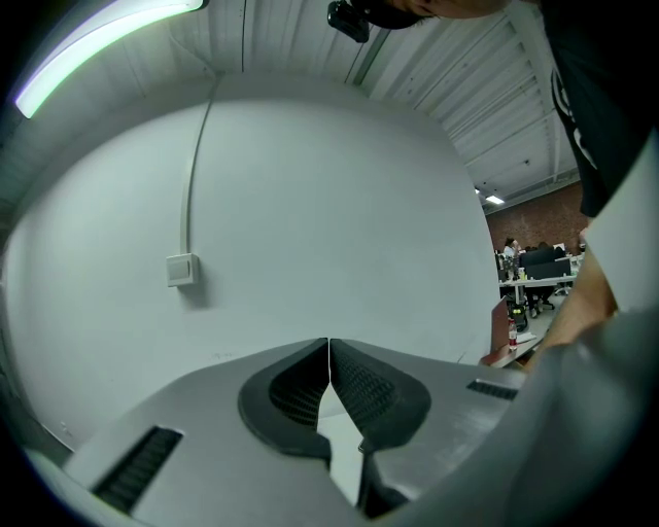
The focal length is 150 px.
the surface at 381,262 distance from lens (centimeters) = 59.4
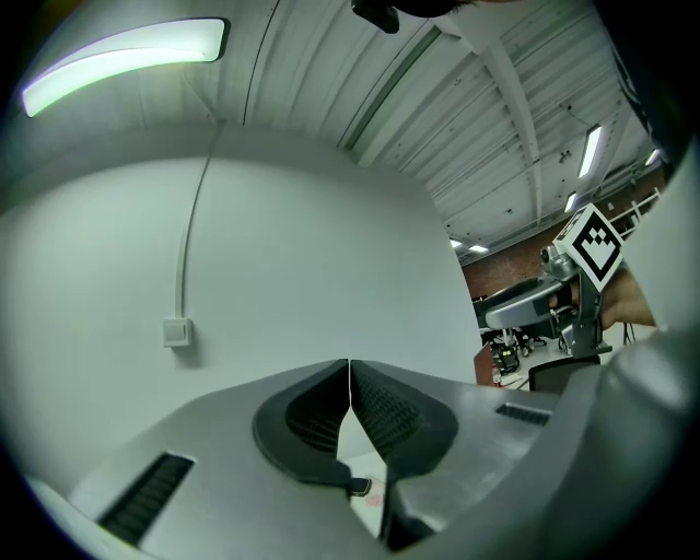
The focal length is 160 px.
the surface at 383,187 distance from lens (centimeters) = 125.2
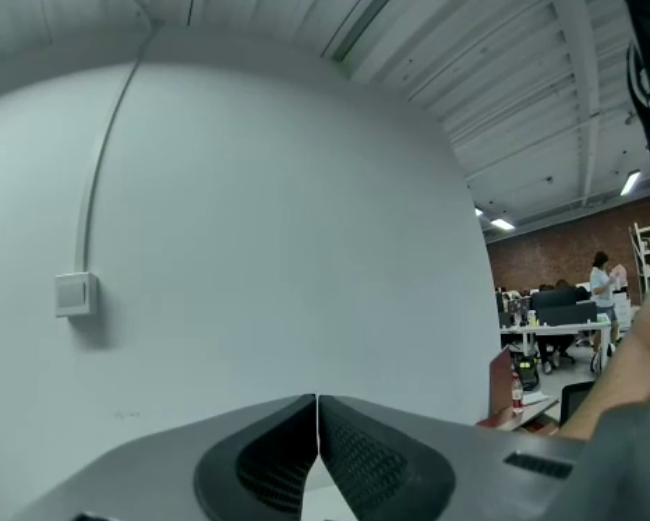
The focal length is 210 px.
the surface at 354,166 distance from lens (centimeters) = 82.7
